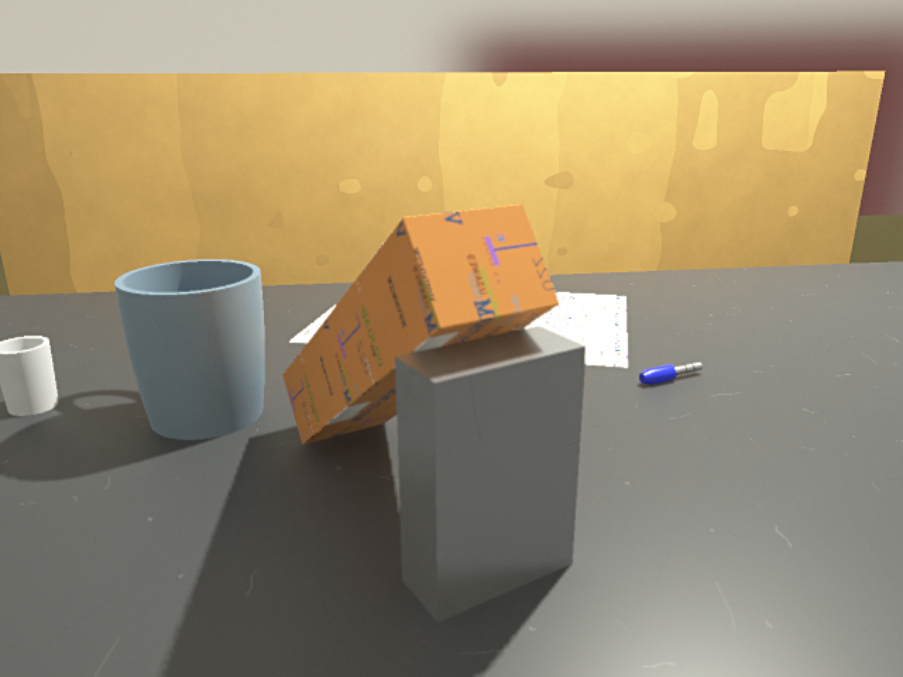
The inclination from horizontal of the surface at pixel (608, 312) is 0°.
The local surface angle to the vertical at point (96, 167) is 0°.
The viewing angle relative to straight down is 70°.
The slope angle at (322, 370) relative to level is 90°.
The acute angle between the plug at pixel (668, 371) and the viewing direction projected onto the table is 65°.
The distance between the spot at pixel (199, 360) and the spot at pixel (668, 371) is 34.0 centimeters.
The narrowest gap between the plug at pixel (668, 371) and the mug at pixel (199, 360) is 27.9 centimeters.
